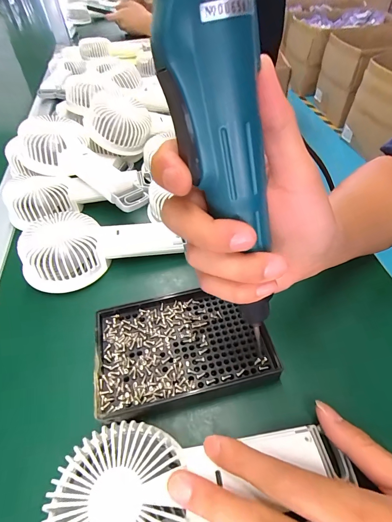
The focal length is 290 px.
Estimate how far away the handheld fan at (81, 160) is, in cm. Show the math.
Endpoints: (18, 130), (146, 187)
Physical size ≈ 17.4 cm
Size in the image = √((146 − 18)² + (187 − 130)²) = 140 px
Distance from the camera = focal length × physical size / size in the image = 290 × 17.4 / 140 = 36.0 cm
